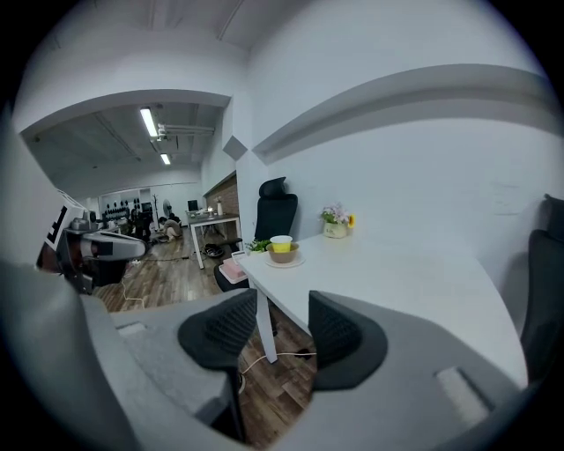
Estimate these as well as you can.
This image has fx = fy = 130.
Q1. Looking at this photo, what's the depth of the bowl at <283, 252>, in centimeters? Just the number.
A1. 42.5

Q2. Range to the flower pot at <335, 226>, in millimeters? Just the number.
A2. 675

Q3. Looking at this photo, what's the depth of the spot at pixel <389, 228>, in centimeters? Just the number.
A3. 55.0

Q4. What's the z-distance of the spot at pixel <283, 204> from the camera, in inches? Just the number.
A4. 40.6

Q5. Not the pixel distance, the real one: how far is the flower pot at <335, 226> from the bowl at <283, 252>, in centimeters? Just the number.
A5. 37.9

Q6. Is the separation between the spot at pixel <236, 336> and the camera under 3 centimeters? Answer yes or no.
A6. No.

